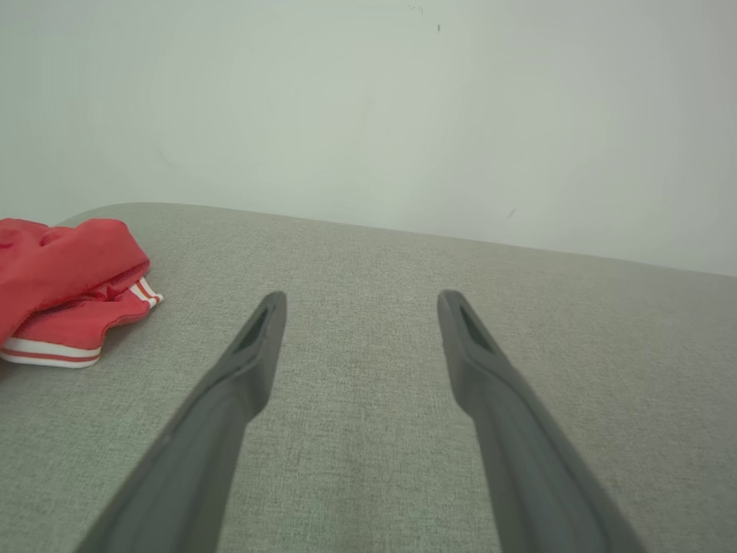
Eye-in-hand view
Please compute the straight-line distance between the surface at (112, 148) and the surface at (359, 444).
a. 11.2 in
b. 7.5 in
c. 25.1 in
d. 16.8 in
c
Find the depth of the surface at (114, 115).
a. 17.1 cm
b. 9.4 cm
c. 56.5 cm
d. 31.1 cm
c
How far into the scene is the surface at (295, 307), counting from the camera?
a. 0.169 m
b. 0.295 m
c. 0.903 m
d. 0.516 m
b
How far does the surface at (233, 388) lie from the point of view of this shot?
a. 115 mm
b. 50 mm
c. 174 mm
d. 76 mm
d
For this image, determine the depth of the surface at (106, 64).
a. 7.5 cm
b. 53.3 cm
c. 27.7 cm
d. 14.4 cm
b
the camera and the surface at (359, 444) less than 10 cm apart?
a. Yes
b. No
b
